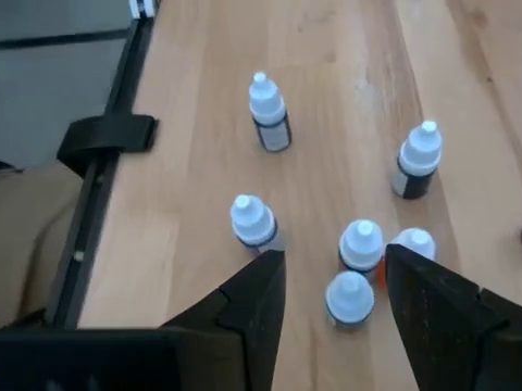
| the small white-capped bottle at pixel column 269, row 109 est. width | 0.02 metres |
